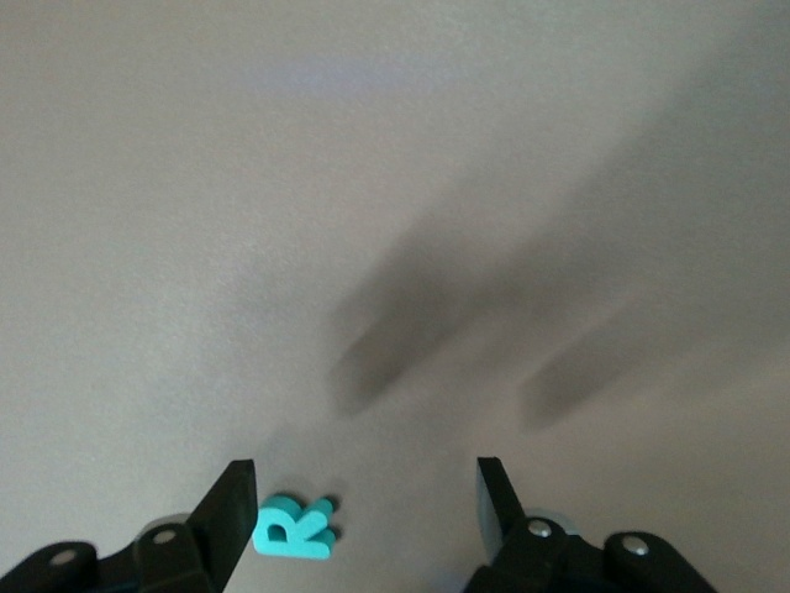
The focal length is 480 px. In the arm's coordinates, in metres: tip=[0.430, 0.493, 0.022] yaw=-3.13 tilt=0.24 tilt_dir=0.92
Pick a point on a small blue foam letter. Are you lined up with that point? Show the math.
Small blue foam letter: at (291, 531)
Where the gripper would land: (380, 428)
Gap right in the image ≈ -0.038 m
Gap up in the image ≈ -0.050 m
Image right, in the arm's axes = (cos(yaw), sin(yaw)) = (cos(-3.13), sin(-3.13)) = (-1.000, -0.012)
Image up, in the arm's axes = (-sin(yaw), cos(yaw)) = (0.012, -1.000)
Move = gap right * image right + gap up * image up = -0.038 * (-1.000, -0.012) + (-0.050) * (0.012, -1.000) = (0.037, 0.050) m
Target = tip + move = (0.430, 0.493) + (0.037, 0.050) = (0.467, 0.543) m
Length of the move = sqrt(0.037^2 + 0.050^2) = 0.062 m
Lined up (within 0.02 m)? 0.062 >= 0.02, so no
